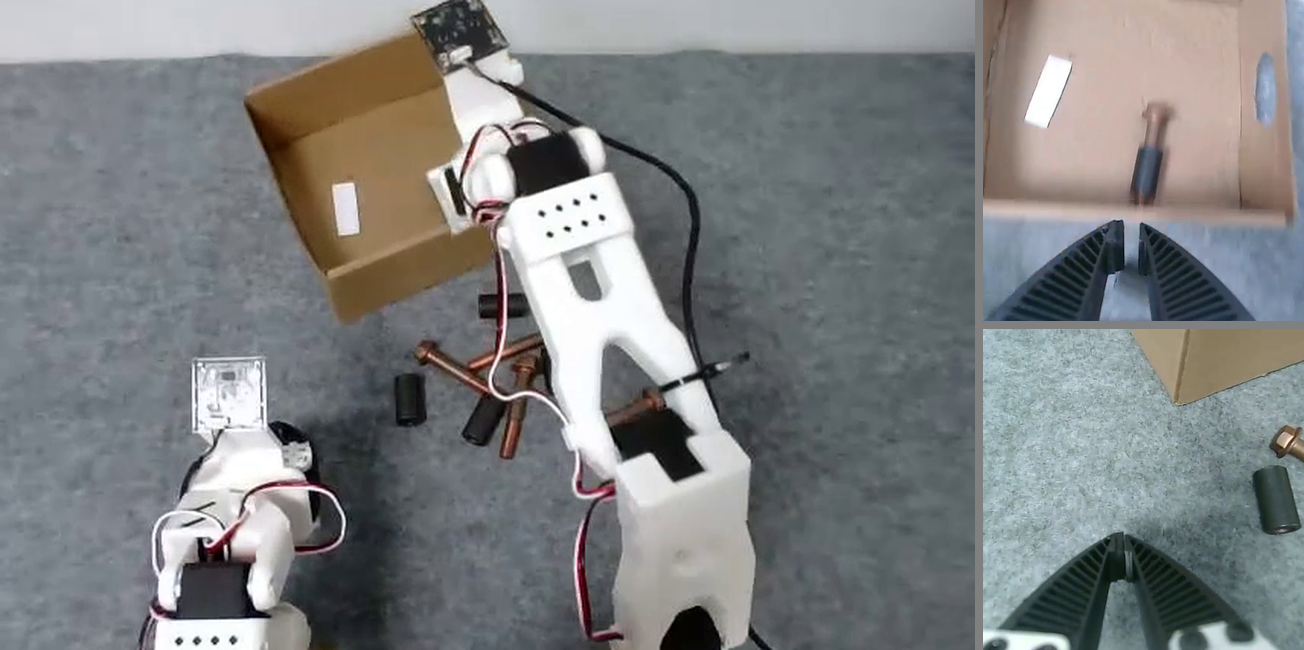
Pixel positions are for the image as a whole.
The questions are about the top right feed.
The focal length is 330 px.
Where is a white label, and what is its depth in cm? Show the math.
Position in the image: (1048, 89)
Opposite edges: (1035, 125), (1061, 58)
Span in the image = sqrt((1061 - 1035)^2 + (125 - 58)^2) = 72 px
Real span: about 5.4 cm
Distance = focal length * real span / span in the image = 330 * 5.4 / 72 = 24.8 cm
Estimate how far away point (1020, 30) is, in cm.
24.7
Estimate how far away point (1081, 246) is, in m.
0.114
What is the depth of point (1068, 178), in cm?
23.4
